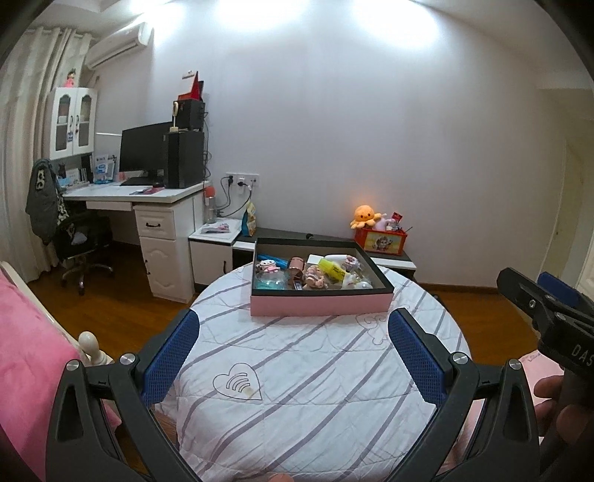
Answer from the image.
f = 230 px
Prompt: Tell me which of the small doll at (316, 279) and pixel (262, 135) is more distant from the lens.
Response: pixel (262, 135)

Prompt: distance camera pixel (359, 263)
(in millimeters)
Response: 591 mm

Prompt: How much further from the camera does the yellow highlighter at (331, 268) appear to be than the round table at (316, 389) (millimeters)?
Response: 237 mm

Prompt: Can you tell me which is farther away, the copper-coloured cup at (297, 265) or pixel (140, 225)?
Response: pixel (140, 225)

Prompt: Would the pink cartoon figurine at (267, 265) be farther from the viewpoint than pixel (154, 320)?
Response: nope

Prompt: dist the yellow highlighter at (331, 268) to the round table at (316, 389) (millimeters)?
Response: 283 mm

